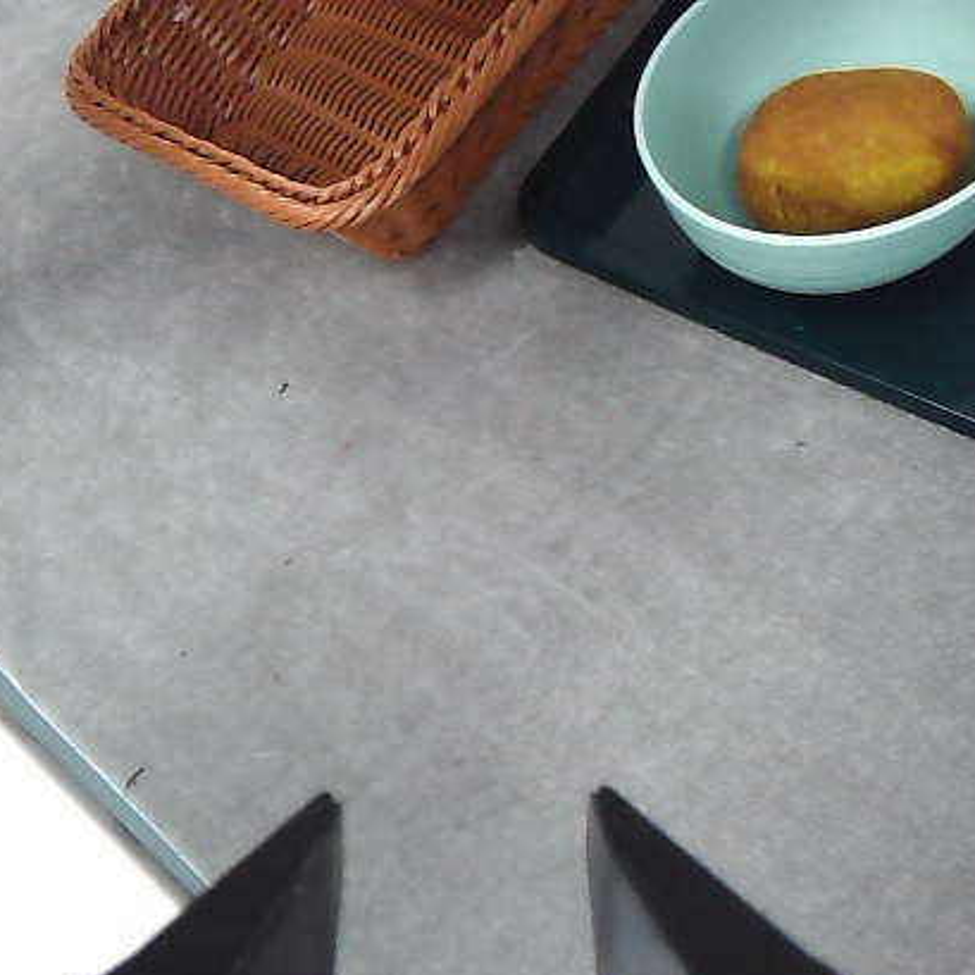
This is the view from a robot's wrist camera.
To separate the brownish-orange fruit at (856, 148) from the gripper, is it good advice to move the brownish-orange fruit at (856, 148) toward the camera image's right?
yes
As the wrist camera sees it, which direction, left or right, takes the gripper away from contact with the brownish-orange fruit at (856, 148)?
left
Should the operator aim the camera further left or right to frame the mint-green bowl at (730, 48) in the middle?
right
